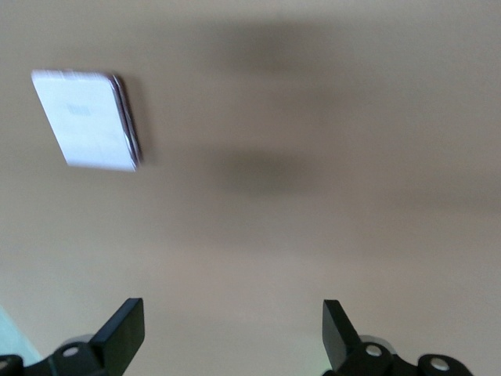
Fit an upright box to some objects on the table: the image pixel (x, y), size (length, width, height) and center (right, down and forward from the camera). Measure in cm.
- white rectangular box: [88, 115], [8.7, 7.4, 1.5], [-14.1, -5.9, 27.2] cm

